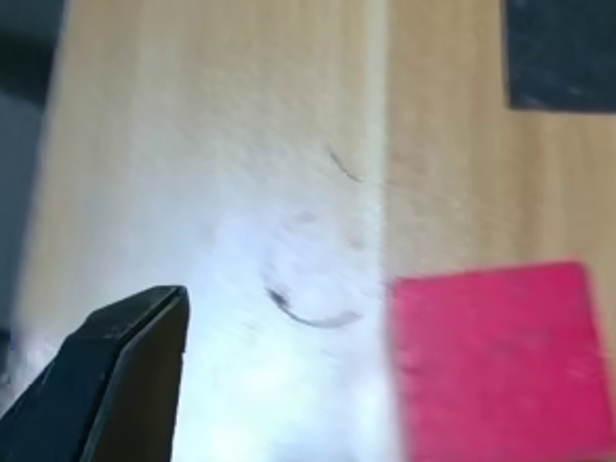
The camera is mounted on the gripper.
Query: Does the camera see point <524, 408> from a shorter distance than point <310, 303>?
Result: Yes
Query: closer one? point <78, 51> / point <469, 435>
Result: Going with point <469, 435>.
Query: Please report the distance between the lens and point <228, 57>.
Result: Roughly 227 mm.
Query: depth check: point <516, 418> beyond point <28, 334>?
Result: No
Query: Measure point <524, 408> to point <310, 303>, straight line.
Result: 68 mm or so.
